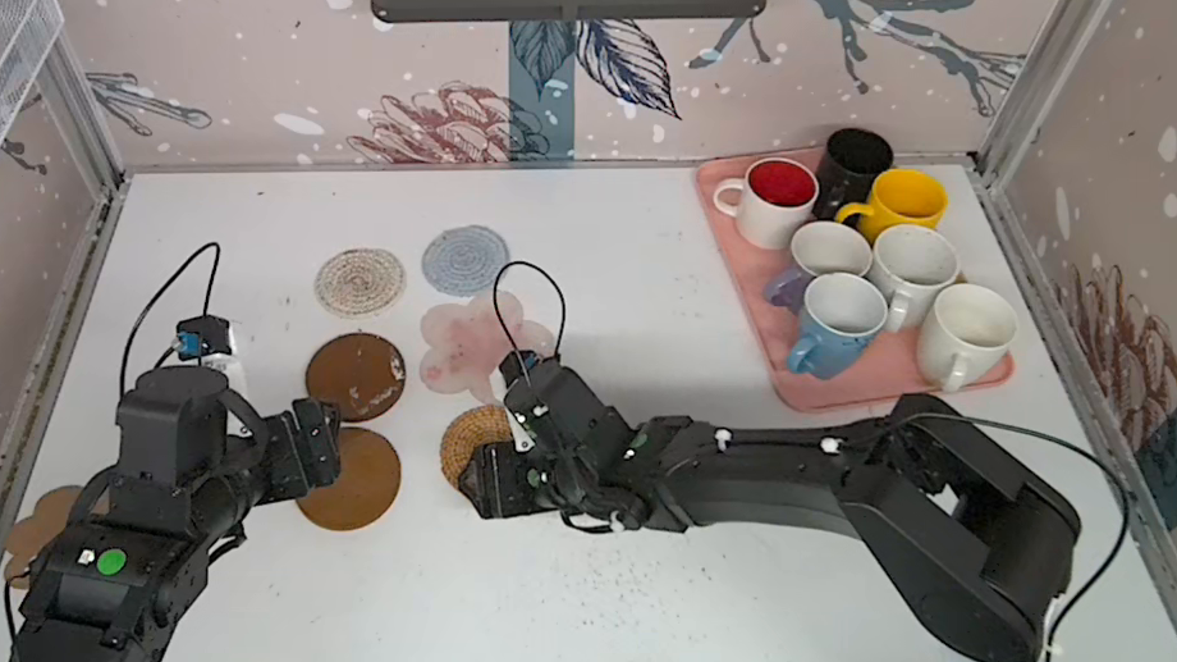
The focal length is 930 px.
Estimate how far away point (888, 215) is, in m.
1.05
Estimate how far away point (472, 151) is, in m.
1.26
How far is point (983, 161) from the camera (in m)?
1.26
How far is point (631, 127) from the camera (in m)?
1.24
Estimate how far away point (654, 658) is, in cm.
84.1
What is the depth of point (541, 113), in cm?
122.4
